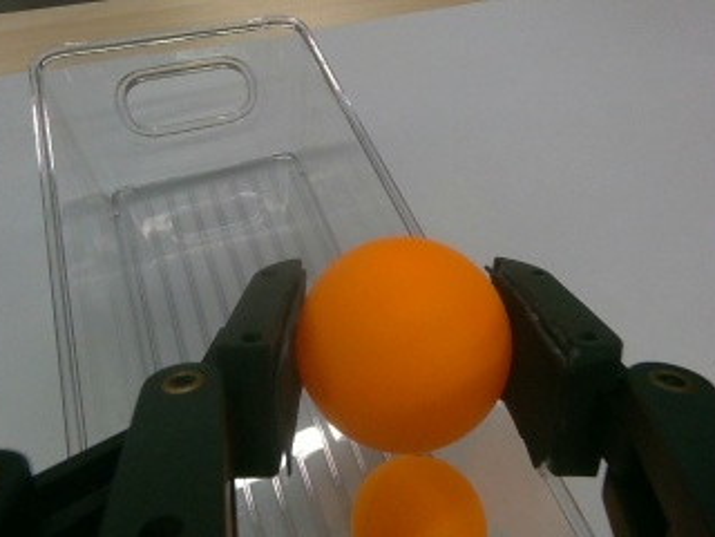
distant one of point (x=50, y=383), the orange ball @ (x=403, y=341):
point (x=50, y=383)
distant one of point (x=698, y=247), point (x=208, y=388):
point (x=698, y=247)
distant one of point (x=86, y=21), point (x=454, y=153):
point (x=86, y=21)
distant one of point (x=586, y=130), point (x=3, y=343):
point (x=586, y=130)
